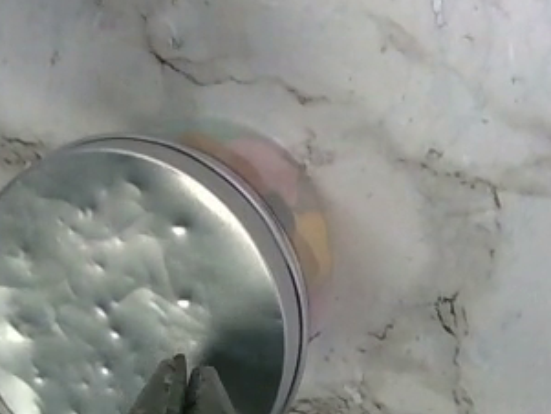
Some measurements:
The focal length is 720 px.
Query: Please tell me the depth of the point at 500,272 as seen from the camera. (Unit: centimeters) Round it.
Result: Roughly 21 centimeters from the viewpoint.
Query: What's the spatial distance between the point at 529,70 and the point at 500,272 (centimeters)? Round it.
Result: About 5 centimeters.
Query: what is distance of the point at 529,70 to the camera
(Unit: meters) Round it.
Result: Somewhere near 0.19 meters.
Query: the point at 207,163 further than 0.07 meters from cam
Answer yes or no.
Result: Yes
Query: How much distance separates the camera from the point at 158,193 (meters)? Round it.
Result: Looks like 0.15 meters.
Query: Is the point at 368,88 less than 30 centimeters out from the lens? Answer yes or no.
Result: Yes
